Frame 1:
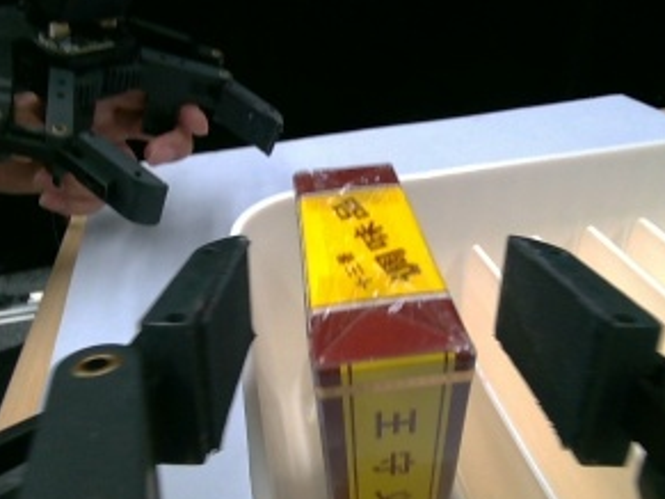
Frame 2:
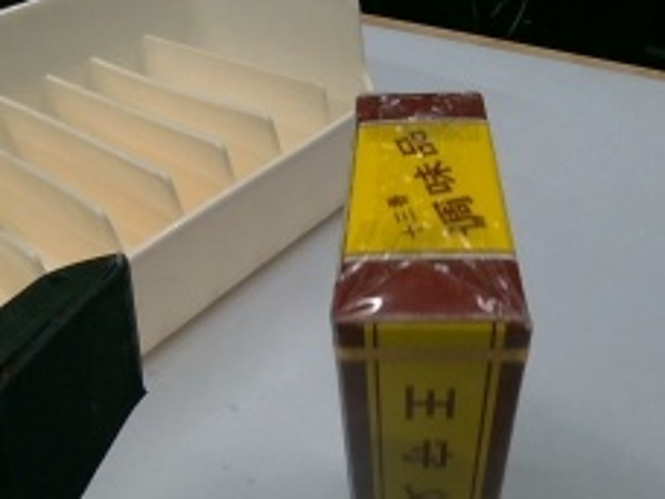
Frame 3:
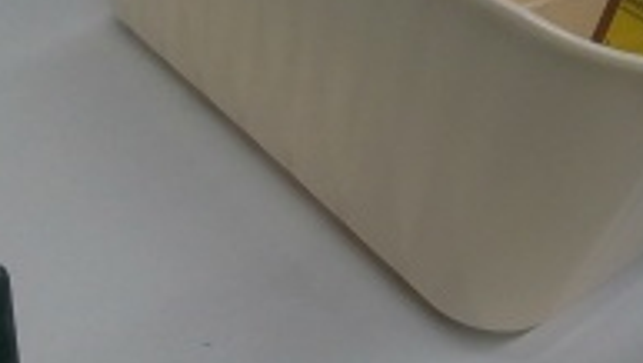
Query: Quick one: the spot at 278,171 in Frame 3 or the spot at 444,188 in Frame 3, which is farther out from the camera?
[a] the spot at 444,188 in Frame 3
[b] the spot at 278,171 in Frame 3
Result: b
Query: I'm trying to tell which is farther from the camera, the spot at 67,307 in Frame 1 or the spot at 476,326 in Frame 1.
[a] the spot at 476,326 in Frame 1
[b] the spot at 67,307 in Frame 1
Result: b
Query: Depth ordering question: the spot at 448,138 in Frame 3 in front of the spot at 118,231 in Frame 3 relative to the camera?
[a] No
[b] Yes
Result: b
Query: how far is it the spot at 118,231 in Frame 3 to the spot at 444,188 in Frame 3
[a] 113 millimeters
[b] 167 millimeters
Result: a
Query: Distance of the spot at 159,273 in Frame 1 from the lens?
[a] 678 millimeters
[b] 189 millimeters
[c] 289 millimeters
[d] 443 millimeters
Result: c
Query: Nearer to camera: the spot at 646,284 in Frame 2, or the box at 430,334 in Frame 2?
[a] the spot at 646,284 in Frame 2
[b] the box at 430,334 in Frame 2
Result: b
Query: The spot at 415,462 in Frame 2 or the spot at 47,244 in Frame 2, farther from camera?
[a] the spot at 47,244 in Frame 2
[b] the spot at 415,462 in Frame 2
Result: a
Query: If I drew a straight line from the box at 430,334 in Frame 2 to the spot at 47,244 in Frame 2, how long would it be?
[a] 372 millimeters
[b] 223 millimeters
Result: b
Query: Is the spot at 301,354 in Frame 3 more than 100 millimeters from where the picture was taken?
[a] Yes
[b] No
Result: a
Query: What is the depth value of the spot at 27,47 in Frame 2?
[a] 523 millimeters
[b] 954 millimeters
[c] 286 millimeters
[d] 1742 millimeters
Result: c
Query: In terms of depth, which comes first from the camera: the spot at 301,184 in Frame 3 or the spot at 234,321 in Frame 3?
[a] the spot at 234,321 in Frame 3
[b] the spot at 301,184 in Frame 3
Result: a
